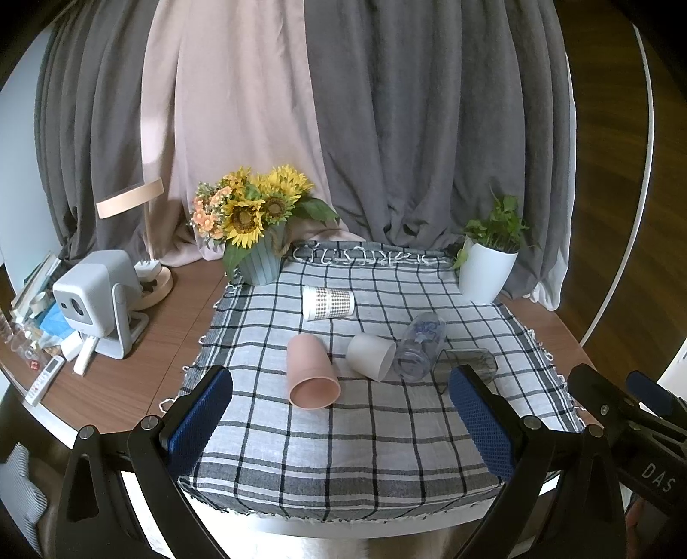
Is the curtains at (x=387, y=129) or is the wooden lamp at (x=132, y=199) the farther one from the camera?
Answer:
The curtains
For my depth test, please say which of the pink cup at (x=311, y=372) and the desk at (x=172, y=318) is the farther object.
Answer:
The desk
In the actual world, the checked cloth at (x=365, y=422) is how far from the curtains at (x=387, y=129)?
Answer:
0.590m
